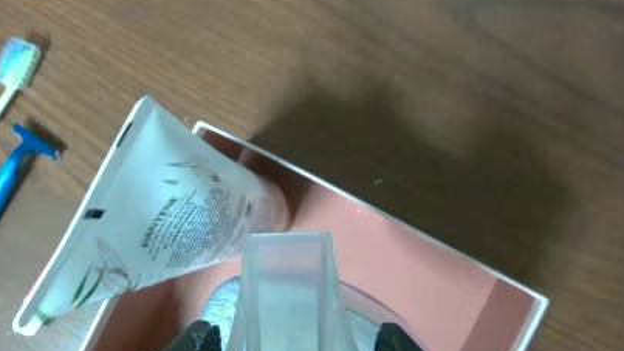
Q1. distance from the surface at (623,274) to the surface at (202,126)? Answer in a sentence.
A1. Between the surface at (623,274) and the surface at (202,126), the distance is 10.6 inches.

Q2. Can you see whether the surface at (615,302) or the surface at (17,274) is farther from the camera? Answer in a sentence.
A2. Of the surface at (615,302) and the surface at (17,274), the more distant from the viewpoint is the surface at (17,274).

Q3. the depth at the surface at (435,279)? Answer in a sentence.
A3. The estimated depth of the surface at (435,279) from the camera is 12.9 inches.

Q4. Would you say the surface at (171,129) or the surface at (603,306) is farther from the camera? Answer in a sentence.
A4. Of the surface at (171,129) and the surface at (603,306), the more distant from the viewpoint is the surface at (603,306).

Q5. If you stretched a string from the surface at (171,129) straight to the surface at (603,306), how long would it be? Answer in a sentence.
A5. The direct distance between the surface at (171,129) and the surface at (603,306) works out to 11.5 inches.

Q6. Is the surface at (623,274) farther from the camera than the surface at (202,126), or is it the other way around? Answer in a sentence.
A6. Measured from the camera, the farther of the surface at (623,274) and the surface at (202,126) is the surface at (623,274).

